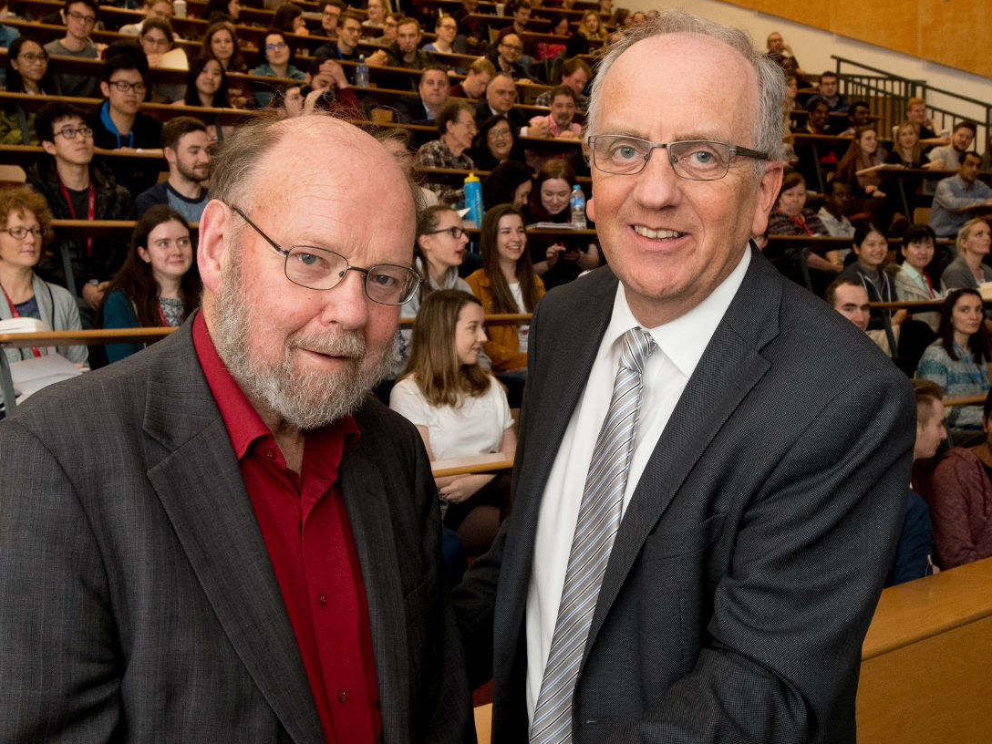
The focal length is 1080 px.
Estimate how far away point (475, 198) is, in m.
5.941
